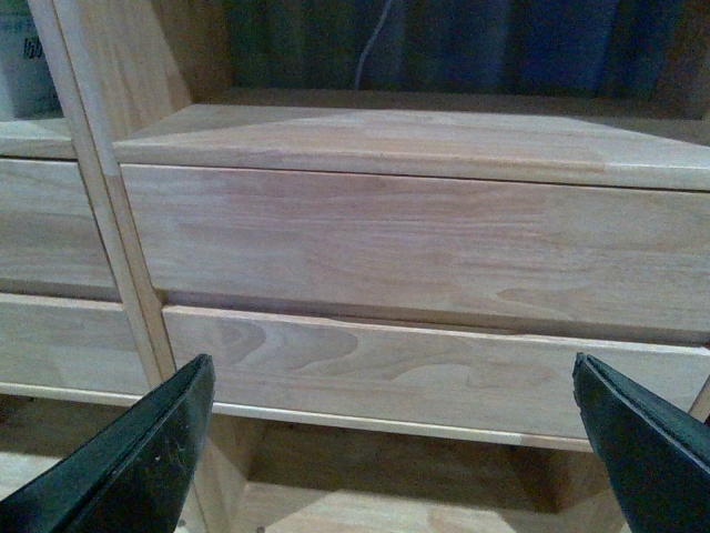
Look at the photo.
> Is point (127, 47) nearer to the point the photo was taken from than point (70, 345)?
Yes.
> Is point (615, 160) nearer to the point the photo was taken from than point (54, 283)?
Yes.
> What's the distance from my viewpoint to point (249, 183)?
15.4 in.
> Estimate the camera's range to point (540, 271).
15.9 in.
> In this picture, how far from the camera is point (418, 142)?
15.3 in.
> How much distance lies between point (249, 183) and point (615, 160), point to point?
12.1 in.
